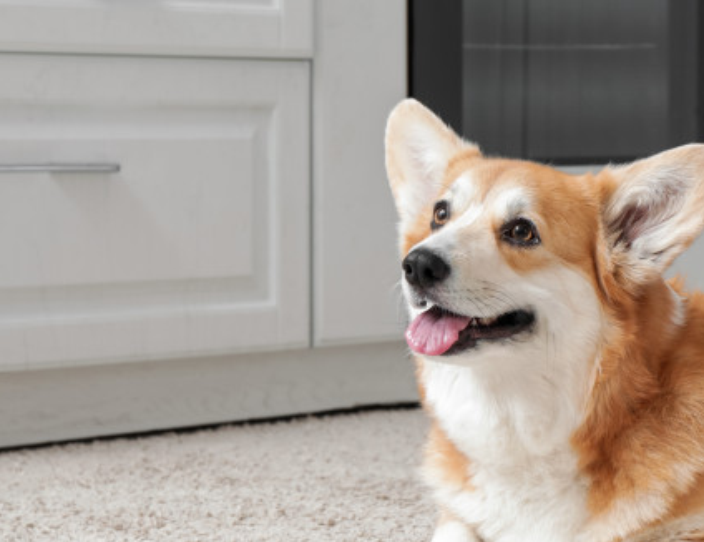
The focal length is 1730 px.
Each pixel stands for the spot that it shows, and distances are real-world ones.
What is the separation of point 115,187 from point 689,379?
118cm

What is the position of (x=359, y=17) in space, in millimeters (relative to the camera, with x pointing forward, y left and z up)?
(2859, -12, 420)

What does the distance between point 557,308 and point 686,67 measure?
1.77 m

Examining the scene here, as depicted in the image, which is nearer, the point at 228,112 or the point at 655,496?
the point at 655,496

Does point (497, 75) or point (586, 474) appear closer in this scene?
point (586, 474)

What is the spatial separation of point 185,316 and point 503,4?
0.83m

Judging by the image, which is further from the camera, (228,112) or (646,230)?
(228,112)

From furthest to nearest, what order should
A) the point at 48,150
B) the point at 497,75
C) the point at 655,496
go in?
1. the point at 497,75
2. the point at 48,150
3. the point at 655,496

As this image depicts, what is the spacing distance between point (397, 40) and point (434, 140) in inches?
43.9

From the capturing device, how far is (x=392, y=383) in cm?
300

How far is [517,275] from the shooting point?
1603mm

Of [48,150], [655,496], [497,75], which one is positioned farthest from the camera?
[497,75]

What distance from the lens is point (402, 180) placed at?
6.07 ft

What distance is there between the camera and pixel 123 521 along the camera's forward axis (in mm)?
2029

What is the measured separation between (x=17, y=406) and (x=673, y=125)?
4.50 feet

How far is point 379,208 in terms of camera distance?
114 inches

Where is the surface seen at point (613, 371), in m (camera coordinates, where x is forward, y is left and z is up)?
(1.62, -0.25, -0.09)

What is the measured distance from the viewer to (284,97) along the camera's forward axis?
9.11 feet

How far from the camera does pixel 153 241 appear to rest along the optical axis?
2.65 m

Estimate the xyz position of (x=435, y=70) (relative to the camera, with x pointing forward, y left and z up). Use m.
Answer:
(2.97, -0.14, 0.34)

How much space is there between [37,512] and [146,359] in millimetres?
609

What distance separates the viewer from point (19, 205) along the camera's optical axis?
98.6 inches

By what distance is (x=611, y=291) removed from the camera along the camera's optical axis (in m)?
1.63
